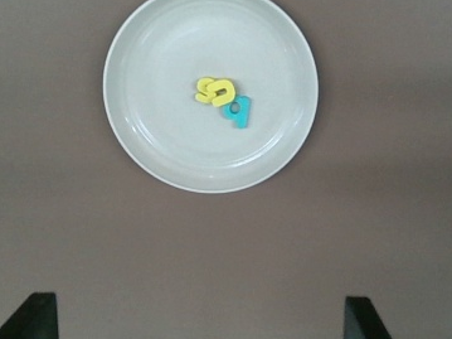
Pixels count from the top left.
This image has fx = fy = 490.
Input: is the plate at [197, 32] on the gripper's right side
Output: no
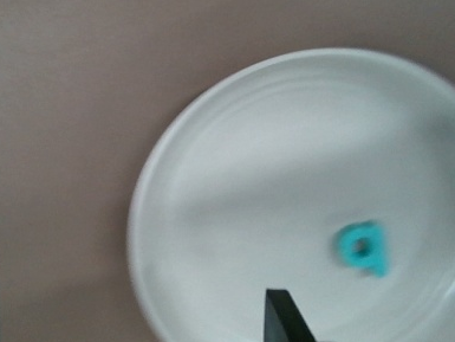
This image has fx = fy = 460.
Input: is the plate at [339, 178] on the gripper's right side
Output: yes
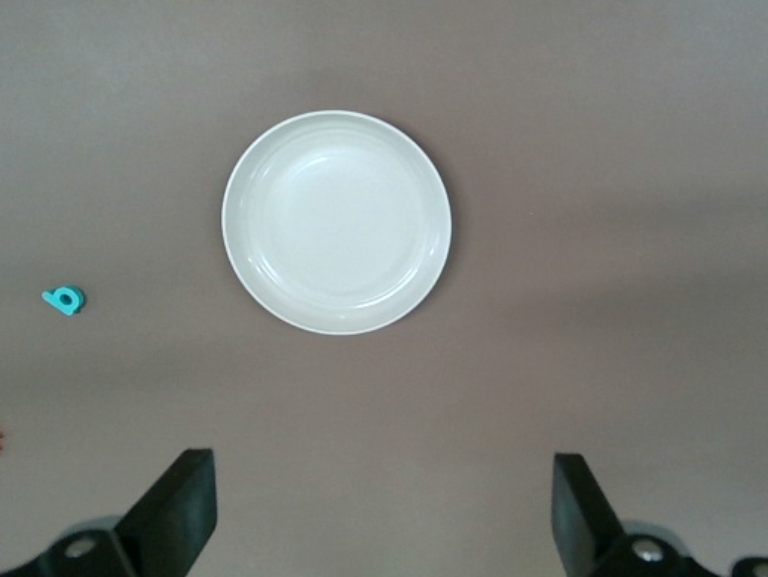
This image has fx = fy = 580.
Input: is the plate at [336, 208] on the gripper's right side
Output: no
